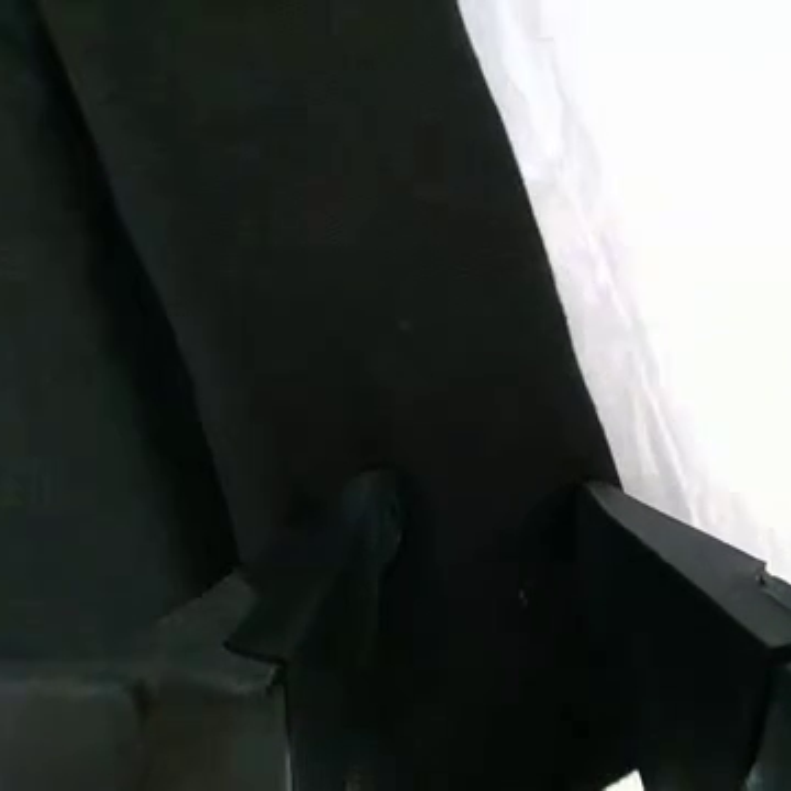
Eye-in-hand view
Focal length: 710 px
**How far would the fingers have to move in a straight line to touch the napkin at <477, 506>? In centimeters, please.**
That's about 0.5 centimeters.

